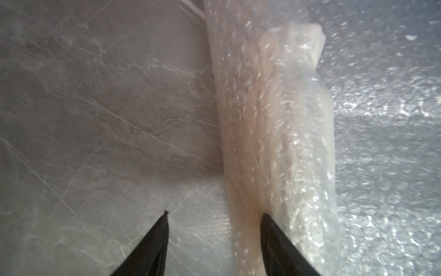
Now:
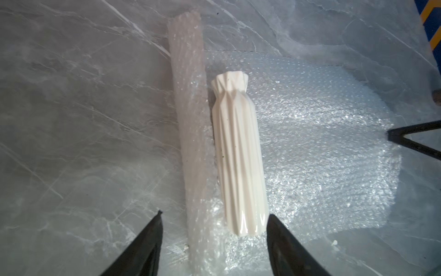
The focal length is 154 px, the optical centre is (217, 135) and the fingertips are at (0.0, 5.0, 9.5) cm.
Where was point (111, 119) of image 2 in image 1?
[118, 118]
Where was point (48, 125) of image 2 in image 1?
[51, 125]
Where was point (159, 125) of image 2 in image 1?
[179, 125]
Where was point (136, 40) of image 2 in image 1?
out of view
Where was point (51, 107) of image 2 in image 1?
[52, 102]
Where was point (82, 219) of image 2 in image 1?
[95, 239]
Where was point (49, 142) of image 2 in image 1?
[55, 147]
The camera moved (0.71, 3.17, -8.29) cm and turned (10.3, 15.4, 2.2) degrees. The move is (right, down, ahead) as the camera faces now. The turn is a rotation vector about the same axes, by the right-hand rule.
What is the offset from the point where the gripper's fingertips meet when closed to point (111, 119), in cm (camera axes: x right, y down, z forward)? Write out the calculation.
Match in image 1: (118, 118)
Lens distortion: small
With the camera's turn undone = (118, 118) rotated by (-10.3, -15.4, -2.2) degrees = (45, 151)
Shift in x = 45 − 111 = -66 px
Pixels from centre = 45 − 217 = -172 px
Depth = (focal length × move right − pixels from centre × move ahead) / shift = (154 × 0.71 − (-172) × (-8.29)) / (-66) = (109.34 − 1425.88) / (-66) = -1316.54 / (-66) = 19.9 cm
Right of the camera ≈ -13.5 cm
Down from the camera ≈ -1.9 cm
From the fingertips = (right, down, depth) − fingertips = (-13.5, -1.9, 19.9) − (0.0, 5.0, 9.5) = (-13.5, -6.9, 10.4) cm
Would closing now pinch that exact spot? no
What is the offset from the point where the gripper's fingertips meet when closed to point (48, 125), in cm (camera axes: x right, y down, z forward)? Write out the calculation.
Match in image 1: (51, 125)
Lens distortion: small
With the camera's turn undone = (51, 125) rotated by (-10.3, -15.4, -2.2) degrees = (-82, 165)
Shift in x = -82 − 48 = -130 px
Pixels from centre = -82 − 217 = -299 px
Depth = (focal length × move right − pixels from centre × move ahead) / shift = (154 × 0.71 − (-299) × (-8.29)) / (-130) = (109.34 − 2478.71) / (-130) = -2369.37 / (-130) = 18.2 cm
Right of the camera = (x − centre x) × depth / focal length = (48 − 217) × 18.2 / 154 = -20.0 cm
Down from the camera = (y − centre y) × depth / focal length = (125 − 135) × 18.2 / 154 = -1.2 cm
From the fingertips = (right, down, depth) − fingertips = (-20.0, -1.2, 18.2) − (0.0, 5.0, 9.5) = (-20.0, -6.2, 8.7) cm
Would closing now pinch that exact spot? no
